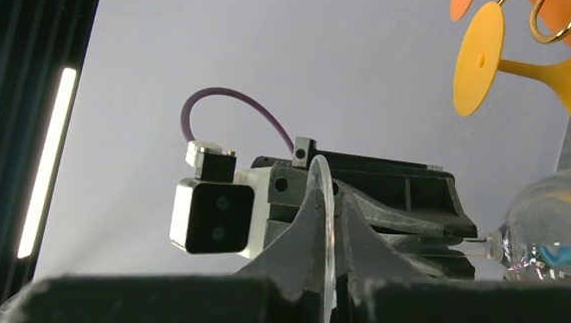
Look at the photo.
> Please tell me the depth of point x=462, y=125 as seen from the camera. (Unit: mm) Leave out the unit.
828
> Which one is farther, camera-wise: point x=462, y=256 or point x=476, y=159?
point x=476, y=159
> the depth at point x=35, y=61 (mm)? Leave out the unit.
2415
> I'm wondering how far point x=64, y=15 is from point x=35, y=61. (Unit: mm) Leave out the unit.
309
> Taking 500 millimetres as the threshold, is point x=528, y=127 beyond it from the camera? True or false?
True
